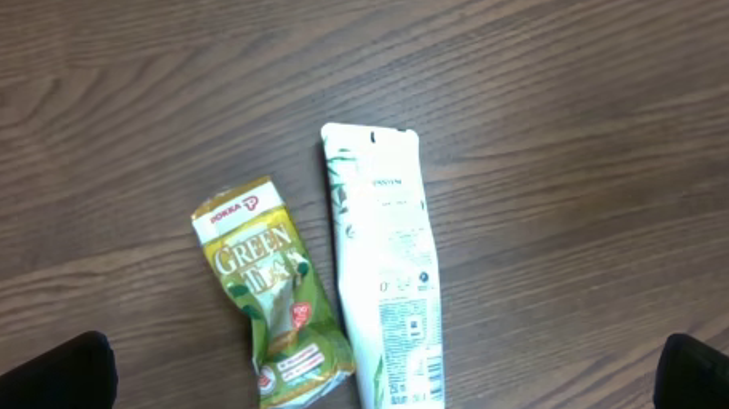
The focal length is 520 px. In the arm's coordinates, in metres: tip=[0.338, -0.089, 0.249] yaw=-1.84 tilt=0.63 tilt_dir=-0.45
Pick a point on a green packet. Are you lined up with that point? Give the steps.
Green packet: at (256, 256)
Where the gripper would land if lowered straight down: (327, 295)
Offset right in the image ≈ -0.041 m
Offset up in the image ≈ 0.022 m
Image right, in the arm's axes = (cos(yaw), sin(yaw)) = (cos(-1.84), sin(-1.84)) = (-0.266, -0.964)
Image up, in the arm's axes = (-sin(yaw), cos(yaw)) = (0.964, -0.266)
Move = offset right × image right + offset up × image up = -0.041 × (-0.266, -0.964) + 0.022 × (0.964, -0.266) = (0.032, 0.034) m
New position = tip + move = (0.338, -0.089) + (0.032, 0.034) = (0.370, -0.055) m
Length of the move = √(0.032² + 0.034²) = 0.047 m
Lined up (within 0.02 m)? 0.047 ≥ 0.02, so no
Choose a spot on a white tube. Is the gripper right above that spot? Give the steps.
White tube: at (387, 267)
Where the gripper would land if lowered straight down: (327, 295)
Offset right in the image ≈ 0.036 m
Offset up in the image ≈ 0.016 m
Image right, in the arm's axes = (cos(yaw), sin(yaw)) = (cos(-1.84), sin(-1.84)) = (-0.266, -0.964)
Image up, in the arm's axes = (-sin(yaw), cos(yaw)) = (0.964, -0.266)
Move = offset right × image right + offset up × image up = 0.036 × (-0.266, -0.964) + 0.016 × (0.964, -0.266) = (0.006, -0.039) m
New position = tip + move = (0.338, -0.089) + (0.006, -0.039) = (0.344, -0.128) m
Length of the move = √(0.006² + (-0.039)²) = 0.039 m
Lined up (within 0.02 m)? 0.039 ≥ 0.02, so no
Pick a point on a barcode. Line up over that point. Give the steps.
Barcode: at (434, 369)
Where the gripper would land if lowered straight down: (327, 295)
Offset right in the image ≈ 0.064 m
Offset up in the image ≈ -0.044 m
Image right, in the arm's axes = (cos(yaw), sin(yaw)) = (cos(-1.84), sin(-1.84)) = (-0.266, -0.964)
Image up, in the arm's axes = (-sin(yaw), cos(yaw)) = (0.964, -0.266)
Move = offset right × image right + offset up × image up = 0.064 × (-0.266, -0.964) + (-0.044) × (0.964, -0.266) = (-0.059, -0.050) m
New position = tip + move = (0.338, -0.089) + (-0.059, -0.050) = (0.279, -0.139) m
Length of the move = √((-0.059)² + (-0.050)²) = 0.077 m
Lined up before moving (within 0.02 m)? 0.077 ≥ 0.02, so no
